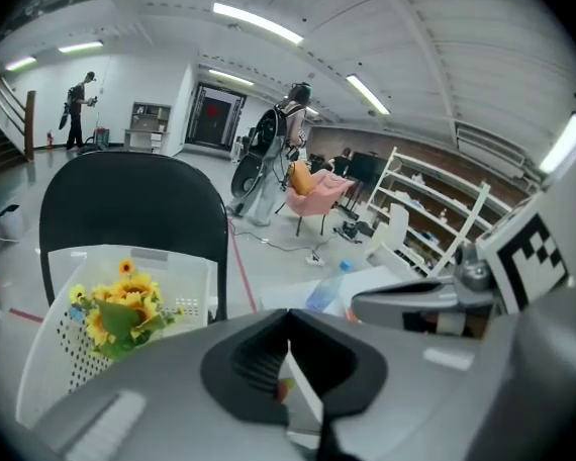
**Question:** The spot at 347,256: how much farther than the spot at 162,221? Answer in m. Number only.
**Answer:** 1.66

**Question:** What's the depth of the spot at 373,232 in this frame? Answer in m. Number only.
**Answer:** 3.00

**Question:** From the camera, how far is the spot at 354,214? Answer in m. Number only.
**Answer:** 3.83

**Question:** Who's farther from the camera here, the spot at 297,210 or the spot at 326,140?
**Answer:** spot at 326,140

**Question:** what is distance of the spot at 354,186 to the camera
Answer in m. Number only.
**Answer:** 4.13

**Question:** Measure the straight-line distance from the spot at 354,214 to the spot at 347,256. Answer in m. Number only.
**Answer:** 2.29

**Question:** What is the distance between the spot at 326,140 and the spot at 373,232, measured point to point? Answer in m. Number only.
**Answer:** 4.21

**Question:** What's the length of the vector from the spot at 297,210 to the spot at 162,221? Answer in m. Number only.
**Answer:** 1.73

